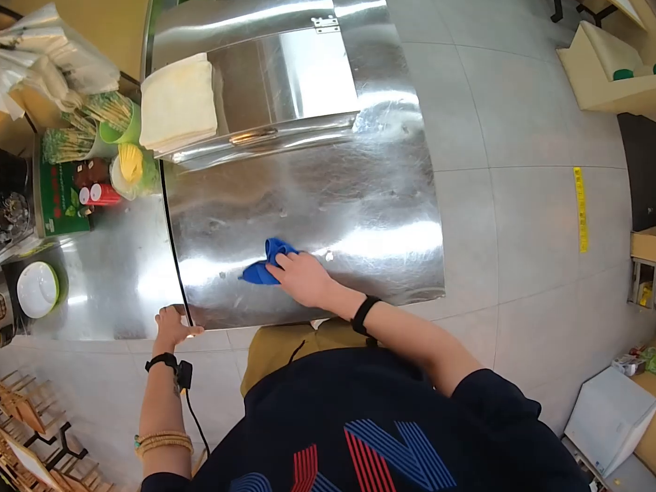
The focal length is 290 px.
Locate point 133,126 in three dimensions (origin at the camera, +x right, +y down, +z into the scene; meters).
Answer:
(-0.435, -0.278, 0.498)

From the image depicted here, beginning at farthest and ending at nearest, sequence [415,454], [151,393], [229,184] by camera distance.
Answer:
[229,184] → [151,393] → [415,454]

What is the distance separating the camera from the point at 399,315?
470 mm

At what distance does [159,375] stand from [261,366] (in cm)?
22.2

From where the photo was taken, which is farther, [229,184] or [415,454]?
[229,184]

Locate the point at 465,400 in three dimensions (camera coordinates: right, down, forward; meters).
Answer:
(0.164, 0.177, 0.272)

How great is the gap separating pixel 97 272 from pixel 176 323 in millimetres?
1853

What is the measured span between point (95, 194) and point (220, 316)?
460 mm

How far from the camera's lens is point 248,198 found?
0.628 metres

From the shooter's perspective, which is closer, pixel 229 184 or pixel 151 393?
pixel 151 393

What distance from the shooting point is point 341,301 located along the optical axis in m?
0.539

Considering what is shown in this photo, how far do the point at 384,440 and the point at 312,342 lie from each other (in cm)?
36.2

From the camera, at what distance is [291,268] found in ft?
1.909

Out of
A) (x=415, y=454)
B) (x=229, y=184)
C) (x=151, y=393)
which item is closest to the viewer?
(x=415, y=454)

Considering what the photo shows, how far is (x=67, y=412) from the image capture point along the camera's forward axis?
1543 millimetres

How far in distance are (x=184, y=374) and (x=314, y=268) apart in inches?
13.88

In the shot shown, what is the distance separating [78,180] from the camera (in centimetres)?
51.6

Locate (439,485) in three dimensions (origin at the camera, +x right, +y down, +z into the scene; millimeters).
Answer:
(98, 199, 163)

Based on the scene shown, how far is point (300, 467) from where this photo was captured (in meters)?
0.221

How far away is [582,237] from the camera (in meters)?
1.466

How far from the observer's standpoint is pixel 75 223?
56.3 centimetres

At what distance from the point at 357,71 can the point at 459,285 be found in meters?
1.165
